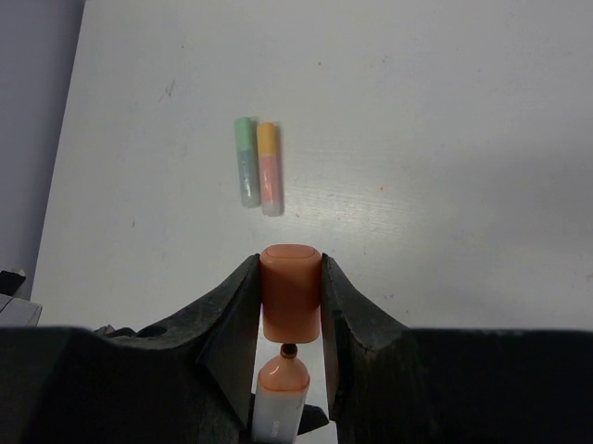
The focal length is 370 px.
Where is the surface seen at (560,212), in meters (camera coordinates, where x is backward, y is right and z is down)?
(-0.342, 0.243, -0.008)

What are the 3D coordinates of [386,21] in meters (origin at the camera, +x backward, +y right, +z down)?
(-0.428, 0.098, -0.235)

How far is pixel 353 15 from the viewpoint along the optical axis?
0.446 m

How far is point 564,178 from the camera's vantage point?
0.343 metres

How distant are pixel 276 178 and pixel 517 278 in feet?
0.937

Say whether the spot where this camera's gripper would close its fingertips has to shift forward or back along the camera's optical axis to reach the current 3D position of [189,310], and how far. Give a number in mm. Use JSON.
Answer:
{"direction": "back", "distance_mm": 58}

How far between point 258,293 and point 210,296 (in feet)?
0.121

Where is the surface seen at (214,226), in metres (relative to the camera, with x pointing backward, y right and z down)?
(-0.498, -0.122, 0.008)

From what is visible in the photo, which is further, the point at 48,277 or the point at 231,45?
the point at 48,277

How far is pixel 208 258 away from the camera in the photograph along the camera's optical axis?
497 mm

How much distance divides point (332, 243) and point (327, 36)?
261 millimetres

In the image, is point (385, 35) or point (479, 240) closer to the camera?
point (479, 240)

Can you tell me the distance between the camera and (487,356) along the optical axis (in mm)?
32

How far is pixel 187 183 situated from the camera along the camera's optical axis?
1.721 feet

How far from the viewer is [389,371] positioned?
3.9 centimetres

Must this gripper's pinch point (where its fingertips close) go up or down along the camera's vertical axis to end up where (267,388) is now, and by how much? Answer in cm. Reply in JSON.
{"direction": "down", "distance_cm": 5.5}

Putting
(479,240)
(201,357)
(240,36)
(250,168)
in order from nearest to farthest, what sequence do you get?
(201,357) → (479,240) → (250,168) → (240,36)

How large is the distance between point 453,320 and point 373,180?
0.171m

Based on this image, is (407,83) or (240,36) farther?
(240,36)

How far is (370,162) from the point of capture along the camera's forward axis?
1.379 feet

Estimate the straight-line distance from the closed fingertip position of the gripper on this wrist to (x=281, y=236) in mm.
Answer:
308

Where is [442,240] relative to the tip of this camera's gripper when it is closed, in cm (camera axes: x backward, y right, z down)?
(-23.2, 15.1, 0.3)

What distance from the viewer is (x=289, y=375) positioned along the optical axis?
15.8 centimetres

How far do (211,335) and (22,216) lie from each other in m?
0.747

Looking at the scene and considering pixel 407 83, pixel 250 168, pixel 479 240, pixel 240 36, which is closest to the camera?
pixel 479 240

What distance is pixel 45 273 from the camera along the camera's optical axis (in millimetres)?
633

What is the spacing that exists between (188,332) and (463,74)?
41.1 cm
